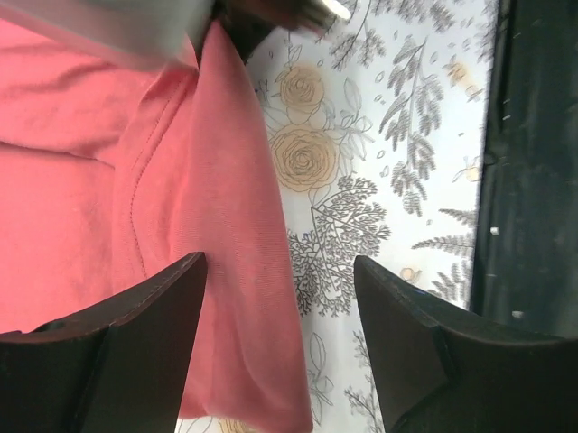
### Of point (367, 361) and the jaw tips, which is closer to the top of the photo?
The jaw tips.

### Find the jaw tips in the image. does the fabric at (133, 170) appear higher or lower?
Higher.

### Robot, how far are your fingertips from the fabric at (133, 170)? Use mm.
Roughly 94 mm.

